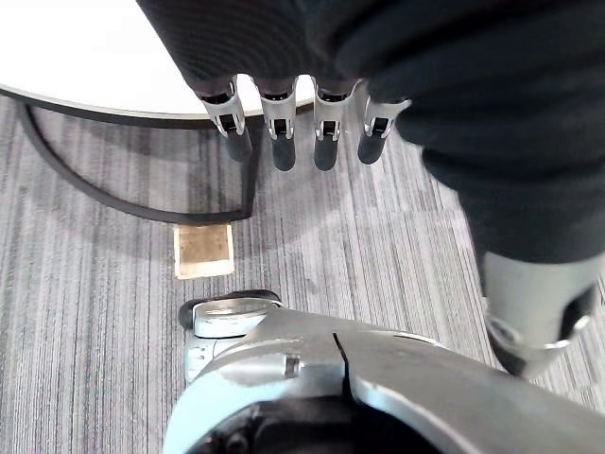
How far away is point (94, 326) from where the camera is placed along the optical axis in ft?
1.61

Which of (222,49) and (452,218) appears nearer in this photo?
(222,49)

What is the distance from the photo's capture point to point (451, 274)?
679 mm

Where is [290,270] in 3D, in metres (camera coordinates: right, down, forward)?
(-0.041, 0.073, 0.585)

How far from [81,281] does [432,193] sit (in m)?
0.78

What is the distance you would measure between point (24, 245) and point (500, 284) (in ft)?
2.27

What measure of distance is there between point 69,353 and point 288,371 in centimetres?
56.6

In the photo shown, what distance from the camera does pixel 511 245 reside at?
0.07 metres

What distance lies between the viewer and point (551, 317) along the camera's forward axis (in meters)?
0.09

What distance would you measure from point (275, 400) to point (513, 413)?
67 mm

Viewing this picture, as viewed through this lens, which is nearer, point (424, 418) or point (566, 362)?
point (424, 418)

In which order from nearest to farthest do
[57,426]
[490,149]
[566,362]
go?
1. [490,149]
2. [57,426]
3. [566,362]

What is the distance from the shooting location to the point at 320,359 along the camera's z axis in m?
0.10

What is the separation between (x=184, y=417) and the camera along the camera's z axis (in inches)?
4.26

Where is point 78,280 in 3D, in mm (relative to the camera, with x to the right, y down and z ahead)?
(-409, 81, 503)

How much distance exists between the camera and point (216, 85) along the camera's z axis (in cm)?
10.3

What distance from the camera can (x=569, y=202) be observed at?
6.1 cm

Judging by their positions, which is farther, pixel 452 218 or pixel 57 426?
pixel 452 218

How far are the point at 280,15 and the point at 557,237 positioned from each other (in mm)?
83

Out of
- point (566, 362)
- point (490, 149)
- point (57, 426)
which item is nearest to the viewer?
point (490, 149)

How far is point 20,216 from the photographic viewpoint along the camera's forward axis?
50.1 cm

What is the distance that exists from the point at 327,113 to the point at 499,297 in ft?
0.40

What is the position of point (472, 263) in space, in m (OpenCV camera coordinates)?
(0.399, 0.071, 0.707)
